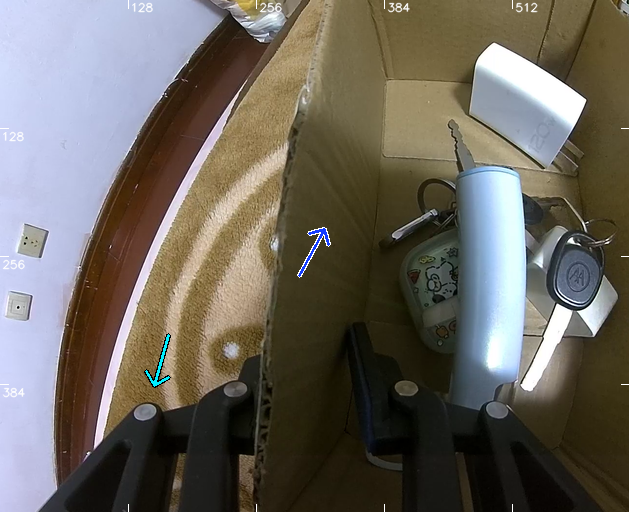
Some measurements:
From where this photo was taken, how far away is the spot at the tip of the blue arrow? Its depth is about 9.4 centimetres.
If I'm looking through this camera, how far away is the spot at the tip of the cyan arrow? Its depth is about 19.9 centimetres.
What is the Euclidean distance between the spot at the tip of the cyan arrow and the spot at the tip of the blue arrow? Straight line: 20.2 centimetres.
